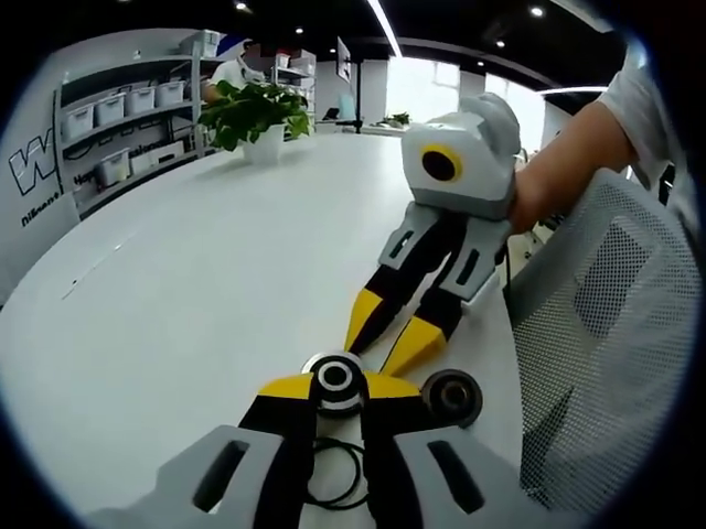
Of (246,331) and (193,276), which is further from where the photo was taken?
(193,276)

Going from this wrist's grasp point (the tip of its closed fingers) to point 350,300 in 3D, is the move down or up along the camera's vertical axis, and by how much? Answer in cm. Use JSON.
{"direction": "up", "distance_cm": 3.0}

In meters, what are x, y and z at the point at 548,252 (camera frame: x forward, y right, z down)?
(0.177, 0.210, -0.015)

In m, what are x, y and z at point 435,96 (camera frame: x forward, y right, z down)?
(3.816, 1.898, -3.722)

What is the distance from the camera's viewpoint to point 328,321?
182 mm

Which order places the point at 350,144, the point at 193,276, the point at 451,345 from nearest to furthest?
1. the point at 451,345
2. the point at 193,276
3. the point at 350,144

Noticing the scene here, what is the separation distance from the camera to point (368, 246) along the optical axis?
0.897ft

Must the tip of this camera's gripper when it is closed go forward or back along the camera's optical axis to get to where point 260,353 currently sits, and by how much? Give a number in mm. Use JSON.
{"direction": "forward", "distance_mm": 39}

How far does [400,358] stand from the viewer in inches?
5.18

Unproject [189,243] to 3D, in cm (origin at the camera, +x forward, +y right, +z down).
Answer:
(27.4, -22.4, -3.5)

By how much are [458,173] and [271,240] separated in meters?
0.225

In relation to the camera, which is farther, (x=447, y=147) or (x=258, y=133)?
(x=258, y=133)

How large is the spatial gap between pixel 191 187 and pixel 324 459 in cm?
66.1

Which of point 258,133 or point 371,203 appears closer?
point 371,203

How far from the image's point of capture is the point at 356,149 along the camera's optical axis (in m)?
0.887

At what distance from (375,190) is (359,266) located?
0.842 ft

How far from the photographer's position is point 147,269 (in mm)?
224

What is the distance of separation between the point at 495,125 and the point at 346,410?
0.635 feet

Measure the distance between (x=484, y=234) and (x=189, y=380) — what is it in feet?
0.757

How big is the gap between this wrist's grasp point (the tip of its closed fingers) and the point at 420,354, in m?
0.044

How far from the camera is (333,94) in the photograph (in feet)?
14.036

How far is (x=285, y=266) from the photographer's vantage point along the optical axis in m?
0.238

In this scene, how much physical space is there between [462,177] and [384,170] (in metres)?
0.505

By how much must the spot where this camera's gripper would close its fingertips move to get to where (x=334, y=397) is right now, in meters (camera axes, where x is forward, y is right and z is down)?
(0.002, -0.011, 0.015)

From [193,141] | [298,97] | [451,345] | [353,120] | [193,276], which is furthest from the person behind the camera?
[193,141]

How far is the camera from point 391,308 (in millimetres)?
164

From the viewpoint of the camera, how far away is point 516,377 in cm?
13.3
